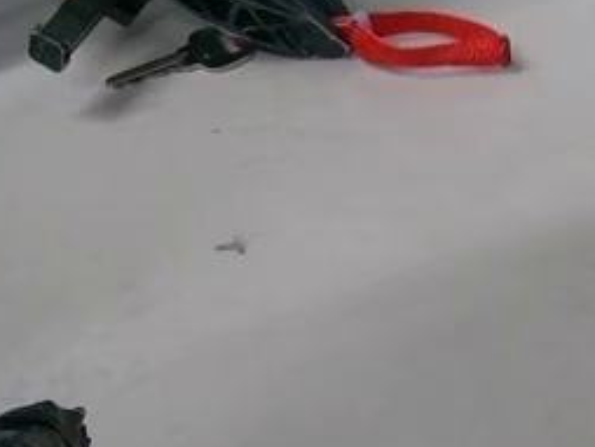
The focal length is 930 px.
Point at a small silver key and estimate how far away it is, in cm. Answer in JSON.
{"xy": [214, 50], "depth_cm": 31.0}
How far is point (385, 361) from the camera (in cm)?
22.7
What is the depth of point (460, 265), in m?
0.24
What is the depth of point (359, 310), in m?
0.24
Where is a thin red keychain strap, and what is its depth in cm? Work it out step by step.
Pixel: (474, 45)
Endpoints: (345, 39), (507, 39)
Apparent span = 507 − 345 = 162 px
True span ≈ 5.2 cm
Distance from the camera = focal length × true span ÷ apparent span = 930 × 5.2 ÷ 162 = 29.9 cm
